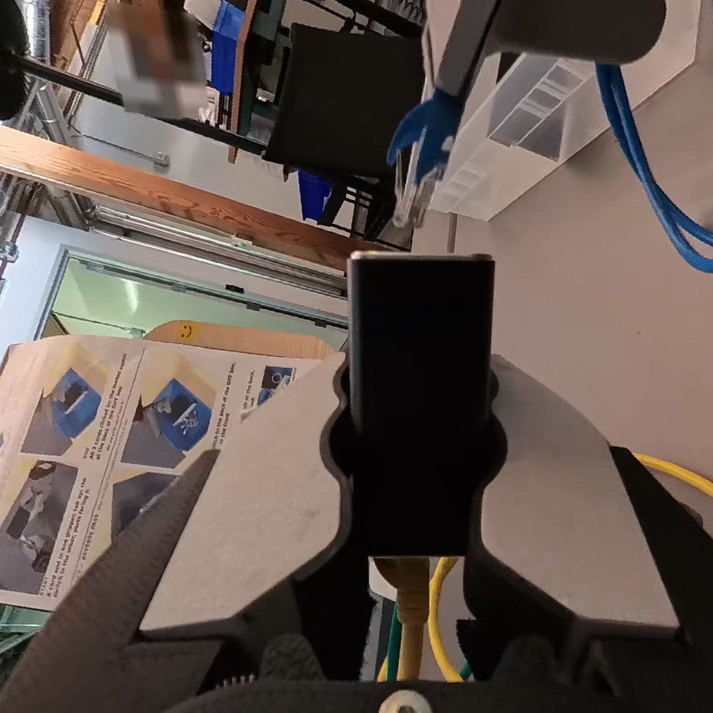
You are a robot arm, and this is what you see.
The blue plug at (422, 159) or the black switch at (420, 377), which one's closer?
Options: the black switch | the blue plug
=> the black switch
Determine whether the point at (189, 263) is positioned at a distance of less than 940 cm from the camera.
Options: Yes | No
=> Yes
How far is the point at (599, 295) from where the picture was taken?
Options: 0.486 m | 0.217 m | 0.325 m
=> 0.325 m
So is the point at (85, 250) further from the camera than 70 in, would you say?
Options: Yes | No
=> Yes
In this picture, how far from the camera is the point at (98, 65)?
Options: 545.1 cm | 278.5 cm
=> 545.1 cm
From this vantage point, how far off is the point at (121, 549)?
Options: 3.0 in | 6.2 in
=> 3.0 in
